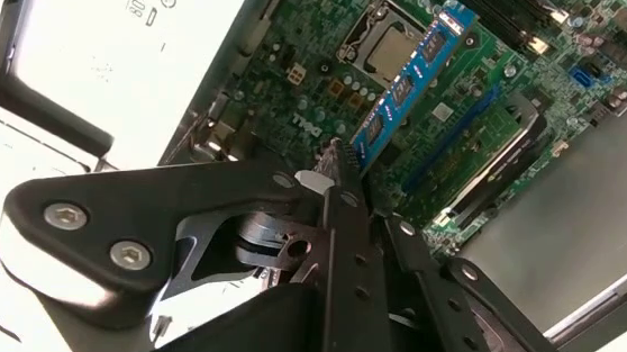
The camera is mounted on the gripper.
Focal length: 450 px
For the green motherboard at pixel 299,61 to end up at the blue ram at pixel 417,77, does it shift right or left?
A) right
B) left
A
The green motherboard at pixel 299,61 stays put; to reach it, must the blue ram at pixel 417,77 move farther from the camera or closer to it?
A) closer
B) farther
B
